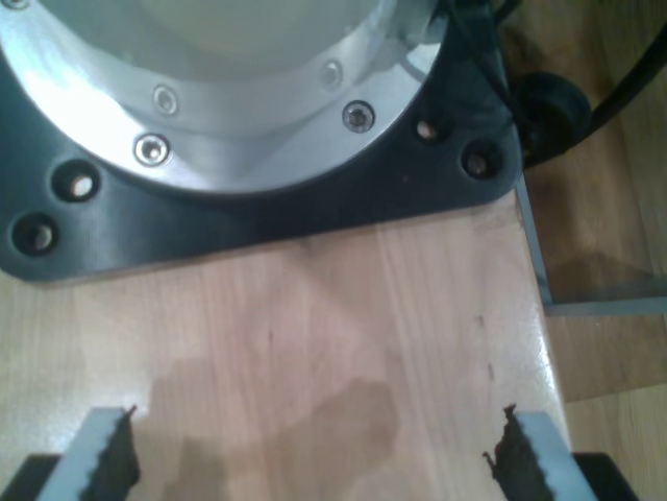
the point at (354, 383) distance from viewpoint: 174 millimetres
the wooden counter at (313, 334) distance from viewpoint: 174 millimetres
the point at (129, 412) distance from viewpoint: 169 millimetres
the point at (44, 346) distance from viewpoint: 168 millimetres
the point at (376, 347) distance from viewpoint: 175 millimetres
the point at (588, 120) distance from viewpoint: 173 millimetres
